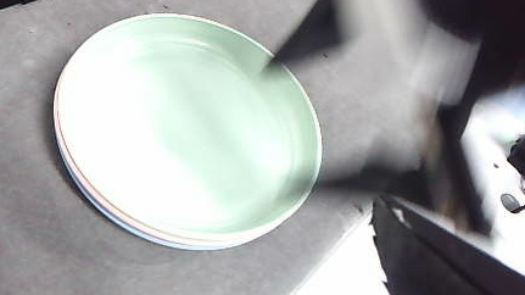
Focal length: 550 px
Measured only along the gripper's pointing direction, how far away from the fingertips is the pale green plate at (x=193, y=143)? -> 29.1 centimeters in the pointing direction.
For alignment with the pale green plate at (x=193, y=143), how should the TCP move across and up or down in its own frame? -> Move 0.8 centimeters right and 12.9 centimeters down.
